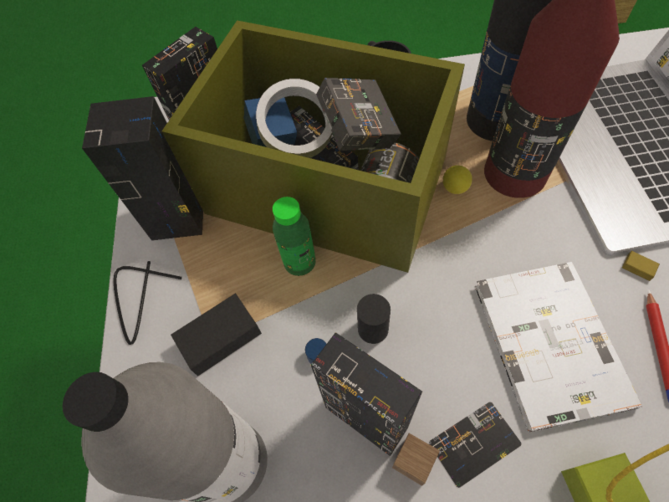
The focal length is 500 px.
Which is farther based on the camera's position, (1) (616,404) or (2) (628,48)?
(2) (628,48)

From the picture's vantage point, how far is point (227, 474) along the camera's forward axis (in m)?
0.414

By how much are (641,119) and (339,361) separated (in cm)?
62.0

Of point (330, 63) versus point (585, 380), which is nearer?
point (585, 380)

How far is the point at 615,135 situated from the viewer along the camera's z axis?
2.362ft

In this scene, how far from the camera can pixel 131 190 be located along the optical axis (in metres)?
0.592

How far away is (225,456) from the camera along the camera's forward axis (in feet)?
1.283

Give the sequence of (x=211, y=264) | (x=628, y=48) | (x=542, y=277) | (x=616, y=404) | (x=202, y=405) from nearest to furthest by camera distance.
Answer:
(x=202, y=405) < (x=616, y=404) < (x=542, y=277) < (x=211, y=264) < (x=628, y=48)

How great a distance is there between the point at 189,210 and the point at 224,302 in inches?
5.21

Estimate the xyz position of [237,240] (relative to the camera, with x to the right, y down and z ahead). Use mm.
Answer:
(-135, -14, 685)

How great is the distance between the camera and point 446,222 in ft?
2.229

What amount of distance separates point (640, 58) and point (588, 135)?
0.211 m

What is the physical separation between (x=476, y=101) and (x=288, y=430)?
1.678ft

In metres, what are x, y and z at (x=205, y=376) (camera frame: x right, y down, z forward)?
(-0.155, 0.150, 0.596)

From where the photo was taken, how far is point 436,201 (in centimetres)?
69.7

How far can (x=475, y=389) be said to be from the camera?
569 millimetres

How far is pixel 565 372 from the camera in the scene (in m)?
0.557
